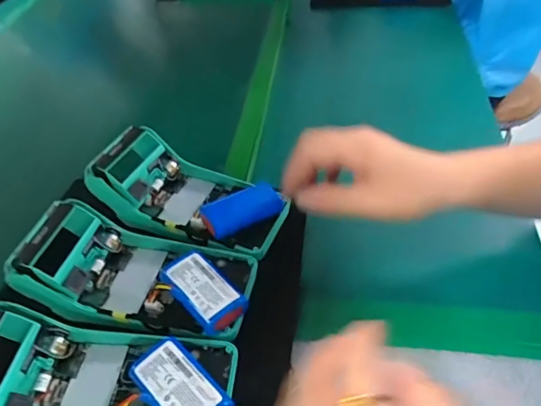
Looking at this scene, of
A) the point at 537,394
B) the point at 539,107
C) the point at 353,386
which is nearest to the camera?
the point at 353,386

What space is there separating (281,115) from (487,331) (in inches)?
29.94

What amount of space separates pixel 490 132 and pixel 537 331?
811mm

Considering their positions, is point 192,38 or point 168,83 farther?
point 168,83

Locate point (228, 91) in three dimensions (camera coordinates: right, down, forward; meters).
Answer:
(-0.095, -0.255, 1.011)

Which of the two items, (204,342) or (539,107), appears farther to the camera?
(539,107)

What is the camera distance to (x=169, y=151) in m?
0.432

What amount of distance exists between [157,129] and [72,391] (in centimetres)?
94.2

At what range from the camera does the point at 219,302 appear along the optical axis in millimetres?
314

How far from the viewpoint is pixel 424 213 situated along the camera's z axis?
32.7 cm

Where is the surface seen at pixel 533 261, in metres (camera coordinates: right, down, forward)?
(0.235, 0.052, 0.375)

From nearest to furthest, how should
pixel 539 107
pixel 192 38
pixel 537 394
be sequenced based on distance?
pixel 537 394
pixel 192 38
pixel 539 107

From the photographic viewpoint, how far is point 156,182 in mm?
421

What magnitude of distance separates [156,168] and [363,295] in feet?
0.730

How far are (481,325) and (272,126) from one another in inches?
30.69

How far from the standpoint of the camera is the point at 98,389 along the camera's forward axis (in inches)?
12.08

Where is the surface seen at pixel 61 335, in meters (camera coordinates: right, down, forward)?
(-0.144, 0.092, 0.315)

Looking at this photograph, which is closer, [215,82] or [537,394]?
[537,394]

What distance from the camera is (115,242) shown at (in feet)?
1.214

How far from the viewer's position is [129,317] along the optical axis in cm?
32.8

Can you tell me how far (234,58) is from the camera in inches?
36.36

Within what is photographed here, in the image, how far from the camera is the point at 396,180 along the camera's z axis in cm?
31.5

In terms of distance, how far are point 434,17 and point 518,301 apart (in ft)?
2.016
